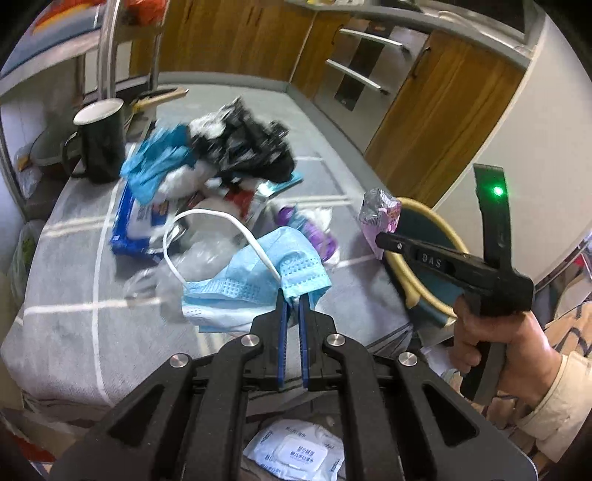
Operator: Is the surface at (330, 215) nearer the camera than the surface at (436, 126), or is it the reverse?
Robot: the surface at (330, 215)
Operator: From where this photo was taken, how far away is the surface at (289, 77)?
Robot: 138.6 cm
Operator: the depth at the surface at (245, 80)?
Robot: 131.3 cm
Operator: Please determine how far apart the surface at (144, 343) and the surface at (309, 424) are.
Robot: 33.2 cm
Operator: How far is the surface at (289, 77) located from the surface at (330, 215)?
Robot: 160.1 cm
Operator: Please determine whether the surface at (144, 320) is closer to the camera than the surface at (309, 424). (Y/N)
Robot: Y
